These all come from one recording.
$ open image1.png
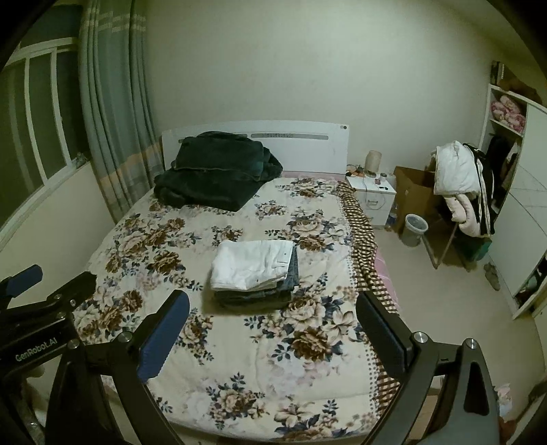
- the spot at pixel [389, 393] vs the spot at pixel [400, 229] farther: the spot at pixel [400, 229]
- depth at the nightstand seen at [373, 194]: 173 cm
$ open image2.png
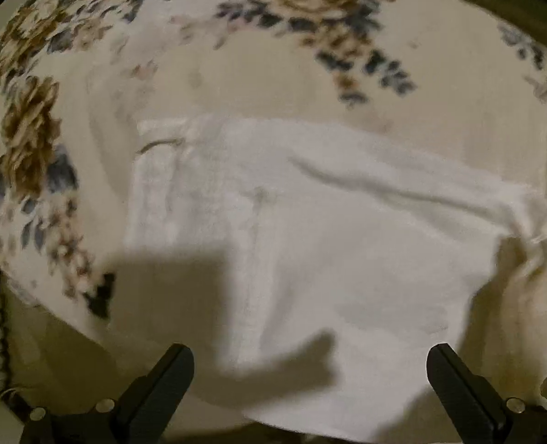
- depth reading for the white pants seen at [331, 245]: 19 cm
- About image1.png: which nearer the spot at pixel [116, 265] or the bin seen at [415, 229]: the spot at pixel [116, 265]
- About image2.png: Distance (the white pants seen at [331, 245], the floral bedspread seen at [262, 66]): 15 cm
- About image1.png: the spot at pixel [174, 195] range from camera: 148 cm
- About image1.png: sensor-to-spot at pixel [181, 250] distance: 116 cm
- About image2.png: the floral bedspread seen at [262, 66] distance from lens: 20 cm
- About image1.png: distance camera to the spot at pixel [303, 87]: 157 cm
